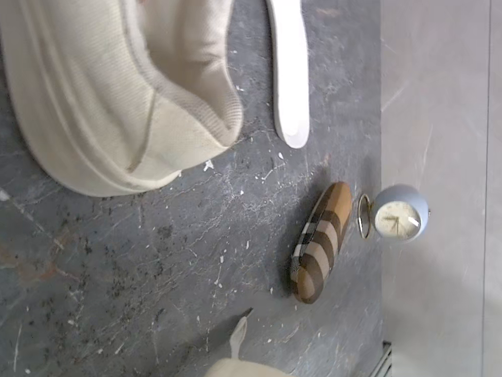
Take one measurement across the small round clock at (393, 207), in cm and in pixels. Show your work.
True span ≈ 8.5 cm
Opposite edges: (393, 185), (393, 240)
Span in pixels = 240 - 185 = 55 px
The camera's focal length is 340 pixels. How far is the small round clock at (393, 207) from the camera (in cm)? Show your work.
Depth = focal length × true span / span in pixels = 340 × 8.5 / 55 = 52.5 cm
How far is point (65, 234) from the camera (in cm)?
17.9
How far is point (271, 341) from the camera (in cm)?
34.8
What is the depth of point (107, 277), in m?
0.198
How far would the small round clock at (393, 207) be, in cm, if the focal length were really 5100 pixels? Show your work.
Depth = focal length × true span / span in pixels = 5100 × 8.5 / 55 = 788.2 cm
